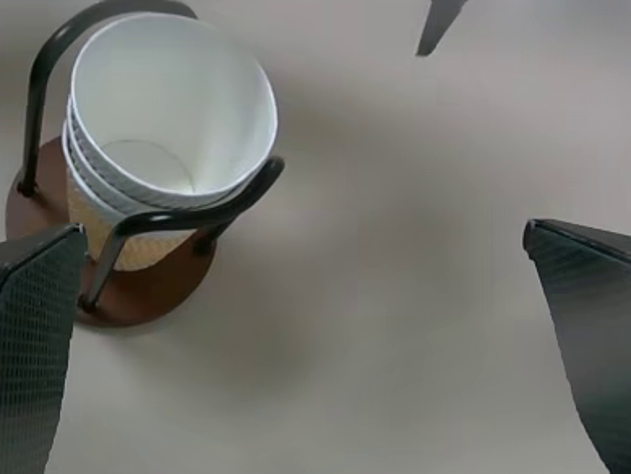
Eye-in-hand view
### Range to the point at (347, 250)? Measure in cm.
Somewhere near 36.7 cm.

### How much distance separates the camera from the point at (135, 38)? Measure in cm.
Roughly 22.6 cm.

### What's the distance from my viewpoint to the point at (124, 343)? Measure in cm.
I'd estimate 29.7 cm.

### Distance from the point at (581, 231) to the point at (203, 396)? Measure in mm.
I'd say 241 mm.

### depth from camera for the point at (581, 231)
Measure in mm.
About 97 mm from the camera.

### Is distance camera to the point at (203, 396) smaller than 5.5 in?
no

